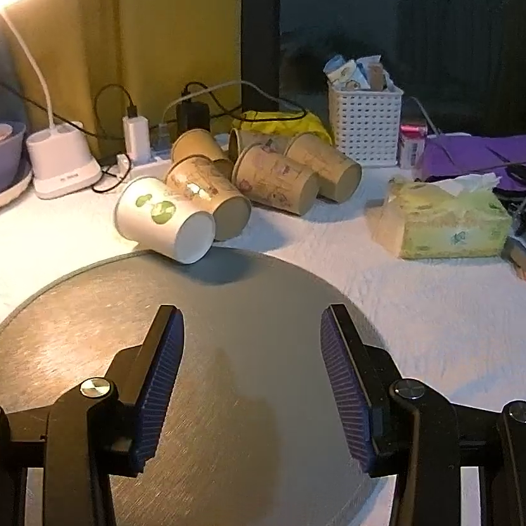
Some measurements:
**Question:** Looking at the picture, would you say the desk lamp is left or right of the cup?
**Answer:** left

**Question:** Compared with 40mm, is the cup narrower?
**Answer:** nope

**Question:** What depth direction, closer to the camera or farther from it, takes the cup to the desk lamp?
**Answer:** farther

